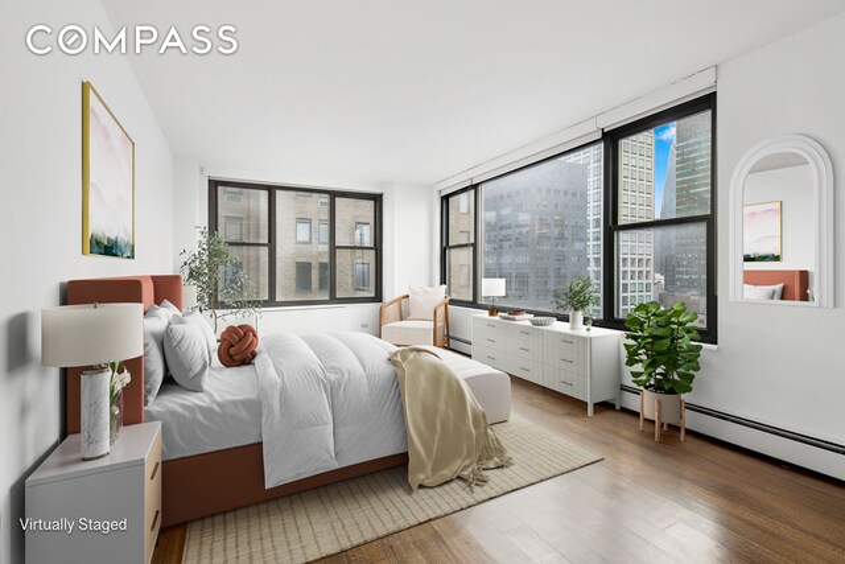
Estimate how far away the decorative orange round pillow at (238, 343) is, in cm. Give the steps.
Edge pixels: (238, 324), (238, 366)
Actual span ≈ 27.4 cm
Span in pixels = 366 − 324 = 42 px
Focal length ≈ 410 px
Distance from the camera = focal length × actual span ÷ span in pixels = 410 × 27.4 ÷ 42 = 267.5 cm
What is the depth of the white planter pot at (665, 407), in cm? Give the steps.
Edge pixels: (641, 408), (681, 408)
Actual span ≈ 28.6 cm
Span in pixels = 681 − 641 = 40 px
Distance from the camera = focal length × actual span ÷ span in pixels = 410 × 28.6 ÷ 40 = 293.1 cm
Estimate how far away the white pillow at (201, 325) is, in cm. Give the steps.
Edge pixels: (173, 316), (217, 345)
Actual span ≈ 38.0 cm
Span in pixels = √((217 − 173)² + (345 − 316)²) = 53 px
Distance from the camera = focal length × actual span ÷ span in pixels = 410 × 38.0 ÷ 53 = 294.0 cm
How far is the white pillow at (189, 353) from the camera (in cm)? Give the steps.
Edge pixels: (185, 322), (190, 391)
Actual span ≈ 36.6 cm
Span in pixels = √((190 − 185)² + (391 − 322)²) = 69 px
Distance from the camera = focal length × actual span ÷ span in pixels = 410 × 36.6 ÷ 69 = 217.5 cm
